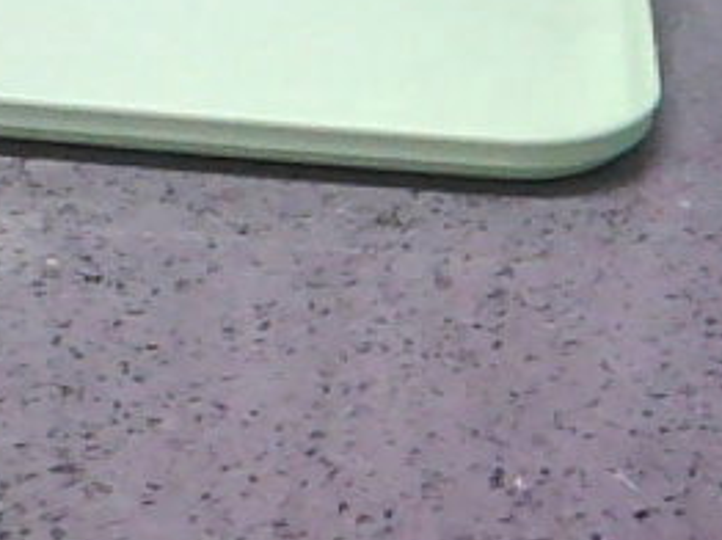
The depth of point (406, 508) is 8.3 inches.
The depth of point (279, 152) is 12.1 inches.
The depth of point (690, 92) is 13.9 inches.
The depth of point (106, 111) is 12.0 inches.
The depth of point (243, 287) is 10.5 inches.
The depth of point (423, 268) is 10.8 inches.
